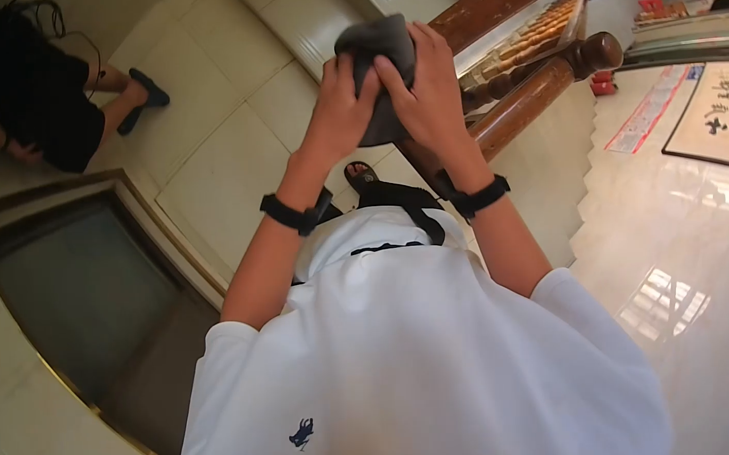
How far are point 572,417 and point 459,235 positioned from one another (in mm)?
361

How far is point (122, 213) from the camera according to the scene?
117.0cm

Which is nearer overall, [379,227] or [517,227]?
[517,227]

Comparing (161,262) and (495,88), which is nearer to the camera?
(495,88)

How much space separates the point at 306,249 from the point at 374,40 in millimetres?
346

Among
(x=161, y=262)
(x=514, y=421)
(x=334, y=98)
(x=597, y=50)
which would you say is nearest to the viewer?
(x=514, y=421)

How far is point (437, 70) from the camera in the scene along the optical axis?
1.019 ft

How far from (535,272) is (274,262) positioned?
0.319 m

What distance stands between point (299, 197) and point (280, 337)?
0.524ft

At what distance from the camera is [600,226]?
1525mm

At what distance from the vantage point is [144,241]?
3.830 feet

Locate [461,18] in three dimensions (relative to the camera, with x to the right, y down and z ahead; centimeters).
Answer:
(15.3, -32.8, 40.1)

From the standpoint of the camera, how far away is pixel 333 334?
12.20 inches

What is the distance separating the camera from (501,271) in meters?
0.364

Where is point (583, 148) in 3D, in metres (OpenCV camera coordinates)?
(1.629, -0.574, 1.884)

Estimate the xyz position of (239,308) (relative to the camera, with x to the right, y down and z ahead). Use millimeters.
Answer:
(-146, 95, 343)

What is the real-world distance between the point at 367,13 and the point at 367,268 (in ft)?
3.101

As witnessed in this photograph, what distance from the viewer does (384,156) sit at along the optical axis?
1.356 m

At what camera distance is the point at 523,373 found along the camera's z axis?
21.1 centimetres

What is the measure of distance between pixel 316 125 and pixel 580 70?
0.636m

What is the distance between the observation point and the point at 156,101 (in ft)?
3.672

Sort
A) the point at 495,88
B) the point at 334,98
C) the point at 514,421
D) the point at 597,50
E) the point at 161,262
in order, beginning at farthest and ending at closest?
1. the point at 161,262
2. the point at 495,88
3. the point at 597,50
4. the point at 334,98
5. the point at 514,421

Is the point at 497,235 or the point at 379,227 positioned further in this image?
the point at 379,227
